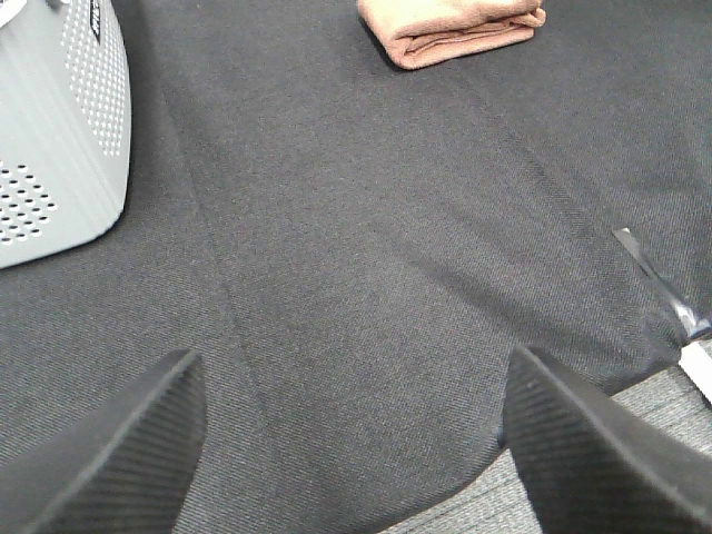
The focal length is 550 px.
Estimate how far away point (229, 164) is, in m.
0.478
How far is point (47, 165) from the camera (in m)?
0.358
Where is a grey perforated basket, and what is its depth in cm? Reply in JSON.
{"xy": [56, 135], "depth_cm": 34.9}
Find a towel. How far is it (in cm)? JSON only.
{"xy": [451, 27], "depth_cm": 51.9}
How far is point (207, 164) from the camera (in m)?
0.477
